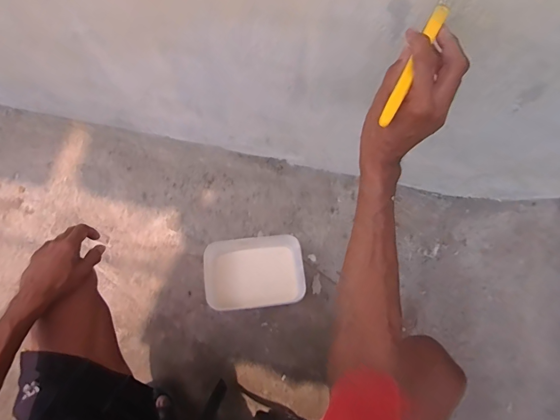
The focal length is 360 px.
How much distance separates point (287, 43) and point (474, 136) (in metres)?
0.37

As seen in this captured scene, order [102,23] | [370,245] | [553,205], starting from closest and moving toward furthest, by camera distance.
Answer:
[370,245] < [102,23] < [553,205]

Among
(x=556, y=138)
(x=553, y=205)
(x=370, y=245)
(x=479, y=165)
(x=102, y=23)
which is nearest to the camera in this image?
(x=370, y=245)

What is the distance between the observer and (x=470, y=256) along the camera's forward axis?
0.85 metres

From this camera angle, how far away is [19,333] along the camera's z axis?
1.437 ft

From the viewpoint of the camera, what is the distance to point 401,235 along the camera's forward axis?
86.8 cm

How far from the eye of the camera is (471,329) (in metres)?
0.80

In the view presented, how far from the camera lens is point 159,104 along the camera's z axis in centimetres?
74.7

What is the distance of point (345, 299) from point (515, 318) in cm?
56.7

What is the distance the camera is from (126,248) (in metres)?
0.82

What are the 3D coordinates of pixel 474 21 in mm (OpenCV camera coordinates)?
(231, -225, 454)

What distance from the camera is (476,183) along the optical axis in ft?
2.69

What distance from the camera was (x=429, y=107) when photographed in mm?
375

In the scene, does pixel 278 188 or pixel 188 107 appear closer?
pixel 188 107

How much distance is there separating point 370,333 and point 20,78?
880 mm

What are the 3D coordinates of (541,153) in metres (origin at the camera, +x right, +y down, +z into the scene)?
(0.461, -0.101, 0.685)

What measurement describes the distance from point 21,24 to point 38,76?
0.14m

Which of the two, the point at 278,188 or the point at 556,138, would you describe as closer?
the point at 556,138

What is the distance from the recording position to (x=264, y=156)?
2.891ft

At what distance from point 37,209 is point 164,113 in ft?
1.32

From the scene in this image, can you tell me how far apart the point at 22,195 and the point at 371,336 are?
88.2 cm

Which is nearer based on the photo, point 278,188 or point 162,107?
point 162,107

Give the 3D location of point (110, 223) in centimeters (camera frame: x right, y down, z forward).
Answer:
(-40.4, 3.2, 83.3)
